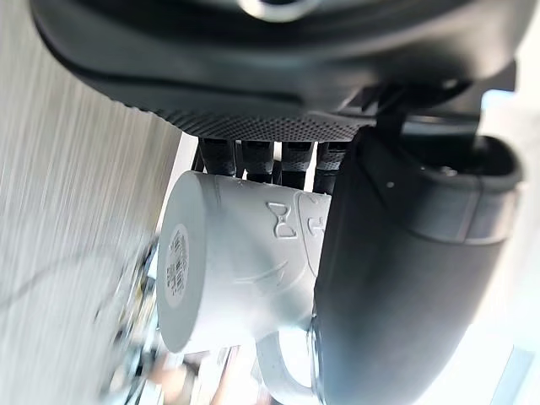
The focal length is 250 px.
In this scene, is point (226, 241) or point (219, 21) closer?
point (219, 21)

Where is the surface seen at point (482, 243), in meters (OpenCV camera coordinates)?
(0.038, 0.006, 0.049)

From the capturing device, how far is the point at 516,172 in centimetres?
4.7

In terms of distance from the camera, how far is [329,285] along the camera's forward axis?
0.223ft

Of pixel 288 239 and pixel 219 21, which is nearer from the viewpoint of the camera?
pixel 219 21

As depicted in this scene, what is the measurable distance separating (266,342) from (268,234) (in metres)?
0.041

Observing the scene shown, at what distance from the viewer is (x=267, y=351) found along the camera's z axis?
0.096 metres

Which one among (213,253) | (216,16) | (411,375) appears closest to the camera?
(216,16)

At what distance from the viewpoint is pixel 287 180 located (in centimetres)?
15.2

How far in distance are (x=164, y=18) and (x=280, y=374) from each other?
4.25 inches

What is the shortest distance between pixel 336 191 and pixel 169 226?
8.4cm

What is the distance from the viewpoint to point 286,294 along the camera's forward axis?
0.094 meters

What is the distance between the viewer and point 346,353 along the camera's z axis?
66 mm

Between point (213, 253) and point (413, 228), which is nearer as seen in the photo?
point (413, 228)

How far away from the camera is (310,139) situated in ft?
0.292

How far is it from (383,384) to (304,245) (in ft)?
0.170

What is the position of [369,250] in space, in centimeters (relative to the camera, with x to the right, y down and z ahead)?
(1.9, 0.8, 5.5)

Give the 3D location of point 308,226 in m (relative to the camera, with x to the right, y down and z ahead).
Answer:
(0.011, 0.005, 0.108)

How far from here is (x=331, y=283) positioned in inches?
2.66

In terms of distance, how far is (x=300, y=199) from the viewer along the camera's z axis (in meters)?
0.116

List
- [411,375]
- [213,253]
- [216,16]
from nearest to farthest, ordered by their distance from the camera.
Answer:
[216,16]
[411,375]
[213,253]

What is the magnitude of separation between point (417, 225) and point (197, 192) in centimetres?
7.4
